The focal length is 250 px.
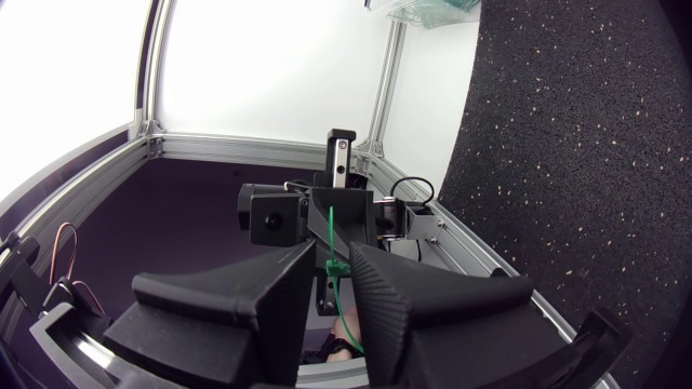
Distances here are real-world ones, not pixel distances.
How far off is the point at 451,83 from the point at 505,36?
18.5cm

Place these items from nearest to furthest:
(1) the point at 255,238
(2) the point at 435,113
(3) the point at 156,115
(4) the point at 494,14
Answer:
1. (1) the point at 255,238
2. (4) the point at 494,14
3. (2) the point at 435,113
4. (3) the point at 156,115

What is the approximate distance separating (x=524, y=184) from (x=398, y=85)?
52.3cm

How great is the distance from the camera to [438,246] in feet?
1.50

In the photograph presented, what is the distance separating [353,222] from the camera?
185 mm

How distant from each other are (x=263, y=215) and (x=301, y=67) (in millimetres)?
609

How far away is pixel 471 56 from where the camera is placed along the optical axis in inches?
16.17

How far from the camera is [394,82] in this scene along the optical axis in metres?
0.73

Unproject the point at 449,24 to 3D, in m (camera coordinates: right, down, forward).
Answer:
(0.276, -0.385, 0.462)

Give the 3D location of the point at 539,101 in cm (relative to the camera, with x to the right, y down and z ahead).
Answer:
(31.1, -12.5, 26.5)

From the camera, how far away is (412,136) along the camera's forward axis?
635 millimetres

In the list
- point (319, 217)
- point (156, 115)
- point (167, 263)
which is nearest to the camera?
point (319, 217)

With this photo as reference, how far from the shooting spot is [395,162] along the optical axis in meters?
0.72

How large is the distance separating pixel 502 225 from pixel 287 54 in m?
0.70

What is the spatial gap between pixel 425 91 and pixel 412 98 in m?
0.06

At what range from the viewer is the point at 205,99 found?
64.5 centimetres

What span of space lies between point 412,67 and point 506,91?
0.36 meters

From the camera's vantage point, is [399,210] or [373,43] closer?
[399,210]

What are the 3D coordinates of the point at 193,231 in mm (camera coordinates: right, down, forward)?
(-1184, 410, 1766)

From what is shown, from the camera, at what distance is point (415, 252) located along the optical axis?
0.58m

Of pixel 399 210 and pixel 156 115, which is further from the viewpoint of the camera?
pixel 156 115

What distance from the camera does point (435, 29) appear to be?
1.713 feet

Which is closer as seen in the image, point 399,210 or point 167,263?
point 399,210
